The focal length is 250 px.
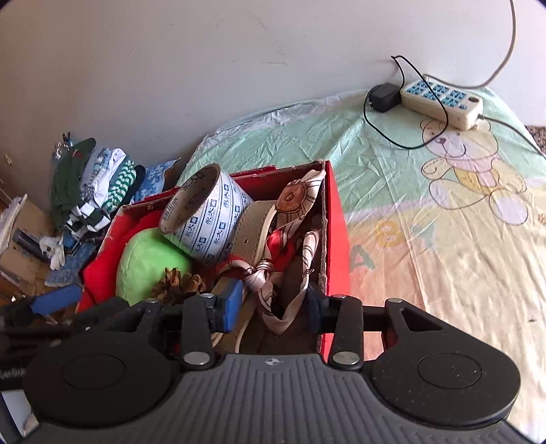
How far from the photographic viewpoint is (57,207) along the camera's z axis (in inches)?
18.78

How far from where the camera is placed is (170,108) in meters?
0.606

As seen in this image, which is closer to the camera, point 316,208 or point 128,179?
point 316,208

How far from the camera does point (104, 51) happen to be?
0.460 meters

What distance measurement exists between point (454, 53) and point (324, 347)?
0.608 meters

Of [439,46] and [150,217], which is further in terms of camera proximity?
[439,46]

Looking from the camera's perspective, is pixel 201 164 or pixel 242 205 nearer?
pixel 242 205

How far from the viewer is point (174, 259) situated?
8.41 inches

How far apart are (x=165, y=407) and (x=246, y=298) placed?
0.125 metres

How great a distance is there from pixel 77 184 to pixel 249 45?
0.507 m

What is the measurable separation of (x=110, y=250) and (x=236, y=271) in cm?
18.1

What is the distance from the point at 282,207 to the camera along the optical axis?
187 mm

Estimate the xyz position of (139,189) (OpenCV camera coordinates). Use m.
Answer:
(-0.374, -0.092, 0.638)

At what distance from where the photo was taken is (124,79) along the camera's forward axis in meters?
0.537

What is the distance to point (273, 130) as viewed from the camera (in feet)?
1.737

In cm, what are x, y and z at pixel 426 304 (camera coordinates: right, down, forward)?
(15.7, 8.5, 21.9)

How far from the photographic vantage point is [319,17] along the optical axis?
0.381 m
